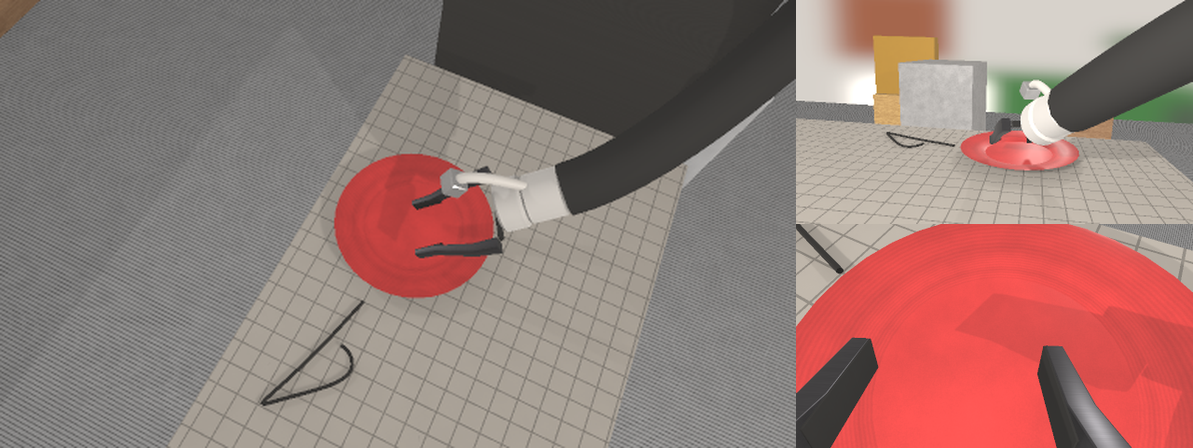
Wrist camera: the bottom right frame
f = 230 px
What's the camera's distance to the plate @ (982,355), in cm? I'd estimate 12.9 centimetres.
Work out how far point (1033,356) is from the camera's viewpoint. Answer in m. The depth is 0.129 metres.
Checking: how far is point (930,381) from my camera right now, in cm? The depth is 12.2 centimetres.
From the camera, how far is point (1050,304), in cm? Depth: 14.5 centimetres.
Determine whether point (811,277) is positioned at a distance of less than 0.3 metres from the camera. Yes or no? Yes.
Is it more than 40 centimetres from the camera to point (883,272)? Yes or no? No.
